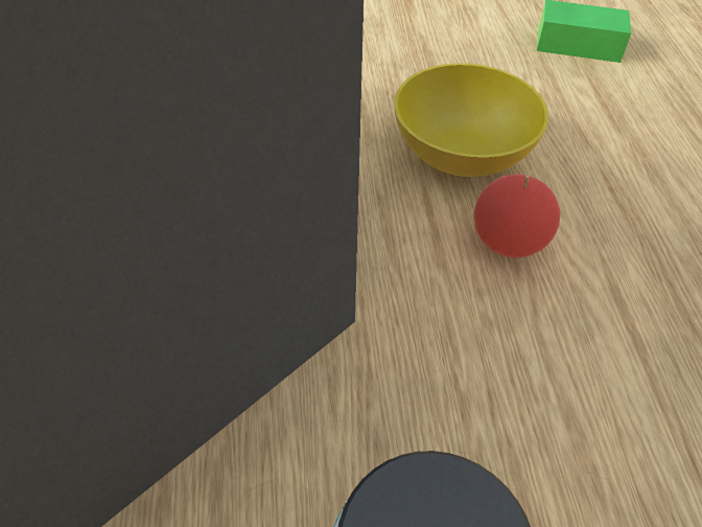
Query: What distance is there between the block @ (584, 30) and the spot at (700, 467) (mm)? No need to be exact. Don't use digits.
Result: four hundred fifty millimetres
Query: In this image, which is closer: the spot at (443, 329) or the bowl @ (469, 118)?
Result: the spot at (443, 329)
Query: How far into the scene is the block @ (584, 30), counting from the camera (mm)? No need to be exact. Don't use digits.
Result: six hundred sixty-two millimetres
Query: Is the spot at (125, 478) or is the spot at (553, 36) the farther one from the camera?
Result: the spot at (553, 36)
Query: From where the camera stands, is the spot at (564, 26) or the spot at (700, 467) closer?
Result: the spot at (700, 467)
Query: Depth reading at the spot at (376, 452) (mm)? No need to be exact. Don't use digits.
Result: three hundred ninety-nine millimetres
